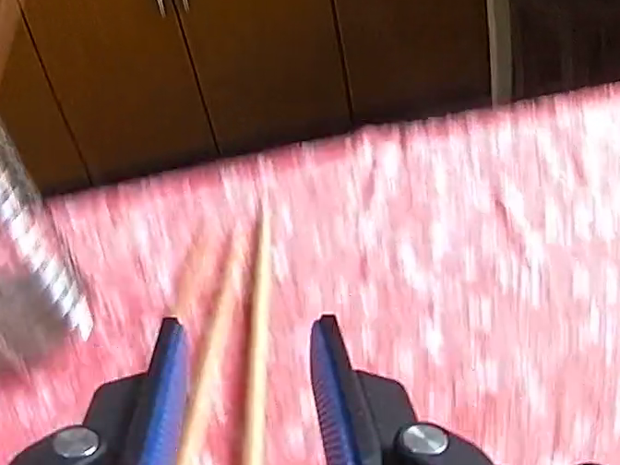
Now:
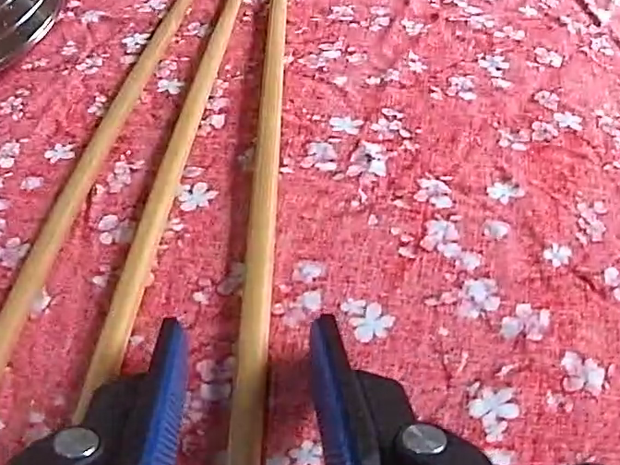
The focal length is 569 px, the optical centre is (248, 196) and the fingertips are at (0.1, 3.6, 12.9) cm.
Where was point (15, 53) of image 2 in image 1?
[56, 334]
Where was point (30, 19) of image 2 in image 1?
[64, 303]
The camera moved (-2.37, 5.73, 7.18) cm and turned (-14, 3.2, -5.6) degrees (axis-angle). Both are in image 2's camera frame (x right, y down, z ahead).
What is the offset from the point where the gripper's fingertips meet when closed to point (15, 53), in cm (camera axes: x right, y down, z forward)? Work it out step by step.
Match in image 1: (56, 334)
Lens distortion: too large to triangulate
Depth by eye ~ 21.6 cm
Right of the camera ~ -9.6 cm
Down from the camera ~ -5.9 cm
Offset = (right, down, depth) - fingertips = (-9.6, -5.9, 21.6) - (0.1, 3.6, 12.9) = (-9.7, -9.5, 8.7) cm
Between the fingers? no
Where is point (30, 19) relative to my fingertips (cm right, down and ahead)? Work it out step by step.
Match in image 1: (64, 303)
Lens distortion: too large to triangulate
Depth by eye ~ 22.7 cm
Right of the camera ~ -9.5 cm
Down from the camera ~ -7.7 cm
Offset = (right, down, depth) - fingertips = (-9.5, -7.7, 22.7) - (0.1, 3.6, 12.9) = (-9.6, -11.3, 9.8) cm
Between the fingers? no
